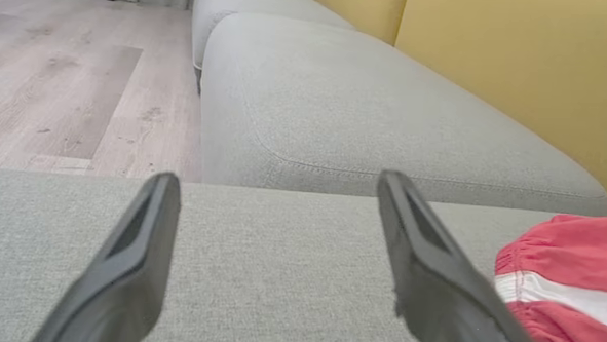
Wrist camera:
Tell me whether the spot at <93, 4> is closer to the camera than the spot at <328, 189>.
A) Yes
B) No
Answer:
B
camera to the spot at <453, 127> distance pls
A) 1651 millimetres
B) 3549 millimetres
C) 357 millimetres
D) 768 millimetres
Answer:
D
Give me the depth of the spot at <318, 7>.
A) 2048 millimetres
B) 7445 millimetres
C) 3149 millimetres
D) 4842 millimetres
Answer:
A
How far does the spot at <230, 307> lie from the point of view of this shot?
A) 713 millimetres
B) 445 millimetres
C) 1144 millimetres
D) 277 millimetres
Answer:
D
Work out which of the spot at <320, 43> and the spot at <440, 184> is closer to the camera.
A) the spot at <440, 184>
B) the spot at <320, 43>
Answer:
A
